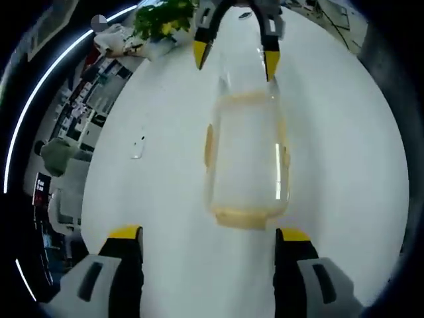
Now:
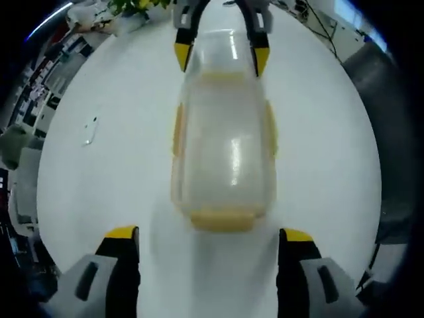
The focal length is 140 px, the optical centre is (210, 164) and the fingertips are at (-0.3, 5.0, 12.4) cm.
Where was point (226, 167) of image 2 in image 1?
[247, 174]
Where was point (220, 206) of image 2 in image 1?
[240, 207]
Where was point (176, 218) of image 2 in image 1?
[206, 219]
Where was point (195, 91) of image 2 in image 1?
[223, 112]
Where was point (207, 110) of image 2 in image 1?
[232, 128]
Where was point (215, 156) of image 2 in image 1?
[238, 166]
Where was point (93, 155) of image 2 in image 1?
[141, 168]
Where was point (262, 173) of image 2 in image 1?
[276, 178]
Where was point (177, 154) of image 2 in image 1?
[209, 166]
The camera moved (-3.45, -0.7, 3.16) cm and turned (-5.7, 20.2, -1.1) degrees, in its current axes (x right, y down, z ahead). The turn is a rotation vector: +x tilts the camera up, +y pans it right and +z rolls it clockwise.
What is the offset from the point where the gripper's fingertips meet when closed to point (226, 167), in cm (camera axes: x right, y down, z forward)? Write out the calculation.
Match in image 1: (247, 174)
Lens distortion: small
Corrected for the turn = (247, 174) rotated by (5.7, -20.2, 1.1) degrees = (197, 160)
Parallax in x = 197 - 226 = -29 px
Pixels from centre = 197 - 210 = -13 px
Depth = (focal length * move right - pixels from centre * move ahead) / parallax = (140 * (-3.45) - (-13) * 3.16) / (-29) = (-483 - (-41.08)) / (-29) = -441.92 / (-29) = 15.2 cm
Right of the camera = (x - centre x) * depth / focal length = (226 - 210) * 15.2 / 140 = 1.7 cm
Down from the camera = (y - centre y) * depth / focal length = (167 - 164) * 15.2 / 140 = 0.3 cm
From the fingertips = (right, down, depth) - fingertips = (1.7, 0.3, 15.2) - (-0.3, 5.0, 12.4) = (2.0, -4.7, 2.8) cm
Between the fingers? no
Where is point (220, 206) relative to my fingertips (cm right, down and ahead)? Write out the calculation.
Match in image 1: (240, 207)
Lens distortion: small
Corrected for the turn = (240, 207) rotated by (5.7, -20.2, 1.1) degrees = (189, 192)
Parallax in x = 189 - 220 = -31 px
Pixels from centre = 189 - 210 = -21 px
Depth = (focal length * move right - pixels from centre * move ahead) / parallax = (140 * (-3.45) - (-21) * 3.16) / (-31) = (-483 - (-66.36)) / (-31) = -416.64 / (-31) = 13.4 cm
Right of the camera: about 1.0 cm
Down from the camera: about 4.2 cm
From the fingertips = (right, down, depth) - fingertips = (1.0, 4.2, 13.4) - (-0.3, 5.0, 12.4) = (1.3, -0.8, 1.0) cm
Between the fingers? maybe
